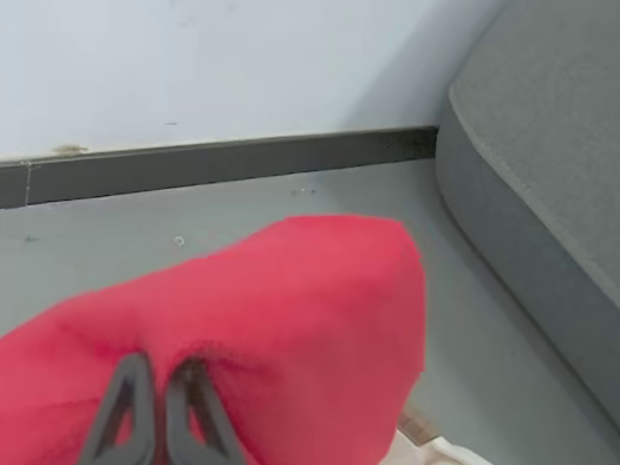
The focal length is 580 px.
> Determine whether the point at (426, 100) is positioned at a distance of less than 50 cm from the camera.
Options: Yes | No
No
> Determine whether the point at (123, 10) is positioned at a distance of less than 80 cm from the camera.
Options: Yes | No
Yes
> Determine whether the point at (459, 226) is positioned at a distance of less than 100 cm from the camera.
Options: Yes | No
Yes
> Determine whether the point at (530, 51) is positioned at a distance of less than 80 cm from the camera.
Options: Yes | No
Yes
